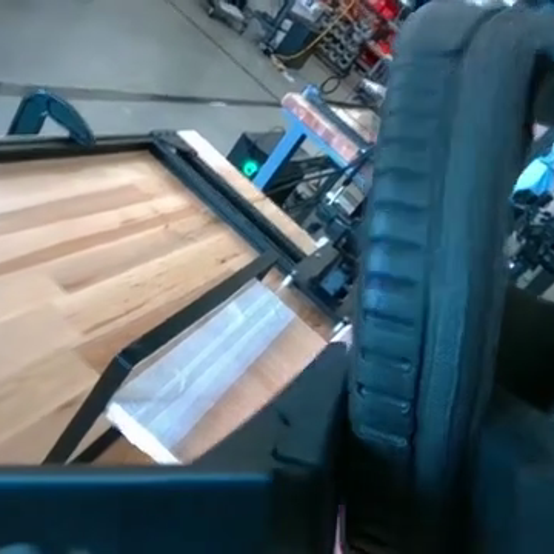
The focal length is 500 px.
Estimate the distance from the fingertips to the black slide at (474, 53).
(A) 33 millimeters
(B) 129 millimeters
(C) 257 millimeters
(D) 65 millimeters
(D) 65 millimeters

